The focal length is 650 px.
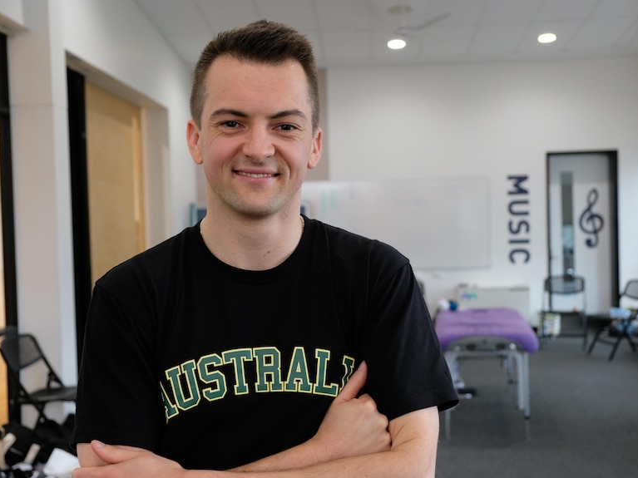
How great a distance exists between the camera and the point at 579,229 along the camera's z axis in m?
8.17

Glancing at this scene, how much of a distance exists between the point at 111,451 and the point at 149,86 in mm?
5578

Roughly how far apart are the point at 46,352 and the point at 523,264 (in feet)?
18.9

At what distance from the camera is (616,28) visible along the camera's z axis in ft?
22.5

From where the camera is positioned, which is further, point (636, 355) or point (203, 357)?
point (636, 355)

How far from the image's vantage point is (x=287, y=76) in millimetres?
1131

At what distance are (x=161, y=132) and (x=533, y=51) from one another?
4.36 metres

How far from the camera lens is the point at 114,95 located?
591cm

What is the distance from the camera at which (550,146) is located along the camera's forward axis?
7943 mm

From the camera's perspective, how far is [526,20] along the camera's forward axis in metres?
6.52

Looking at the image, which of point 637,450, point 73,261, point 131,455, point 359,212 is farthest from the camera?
point 359,212

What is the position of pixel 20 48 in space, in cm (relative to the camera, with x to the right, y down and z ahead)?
(-187, -119, 406)

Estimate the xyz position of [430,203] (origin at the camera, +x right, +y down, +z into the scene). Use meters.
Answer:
(1.37, -0.44, 7.98)

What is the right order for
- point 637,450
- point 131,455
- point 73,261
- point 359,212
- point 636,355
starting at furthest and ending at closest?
point 359,212 > point 636,355 > point 73,261 > point 637,450 > point 131,455

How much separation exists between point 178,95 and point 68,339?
12.4ft

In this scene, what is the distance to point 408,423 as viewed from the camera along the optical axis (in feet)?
3.72

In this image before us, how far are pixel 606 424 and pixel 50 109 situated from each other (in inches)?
168

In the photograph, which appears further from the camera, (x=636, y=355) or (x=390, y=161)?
(x=390, y=161)

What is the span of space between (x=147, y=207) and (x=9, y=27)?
3.06 metres

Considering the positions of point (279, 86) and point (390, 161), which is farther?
point (390, 161)

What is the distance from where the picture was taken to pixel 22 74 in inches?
160

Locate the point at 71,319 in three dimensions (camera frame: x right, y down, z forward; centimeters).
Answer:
(-164, 53, 429)

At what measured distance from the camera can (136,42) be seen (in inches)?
229
